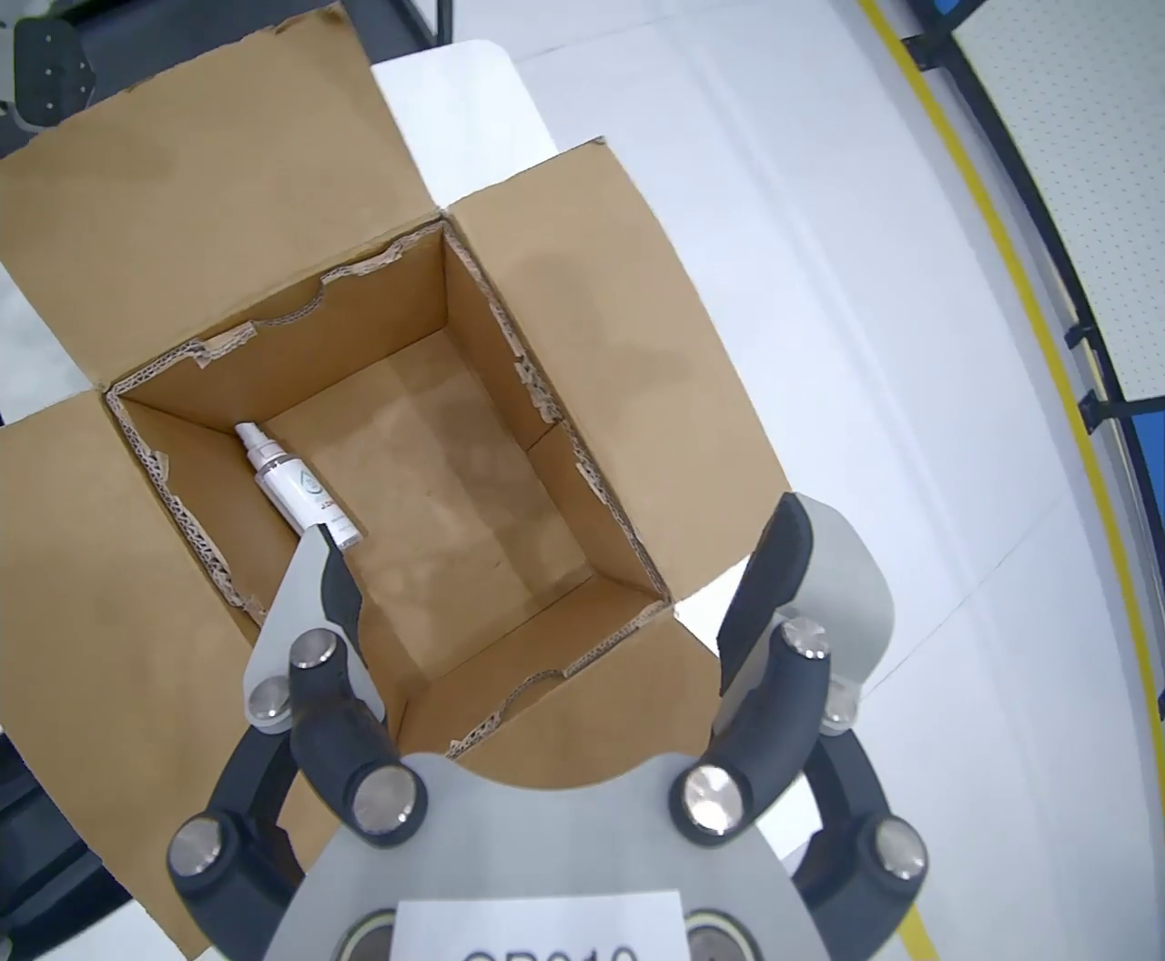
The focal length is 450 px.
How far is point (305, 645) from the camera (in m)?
0.083
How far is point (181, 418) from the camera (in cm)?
29.7
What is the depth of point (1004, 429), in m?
1.460
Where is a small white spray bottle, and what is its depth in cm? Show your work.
Position in the image: (291, 487)
Edges: (273, 502), (311, 472)
Apparent size = sqrt((311 - 273)**2 + (502 - 472)**2) = 48 px
Real size ~ 3.6 cm
Depth = focal length * real size / apparent size = 450 * 3.6 / 48 = 33.8 cm
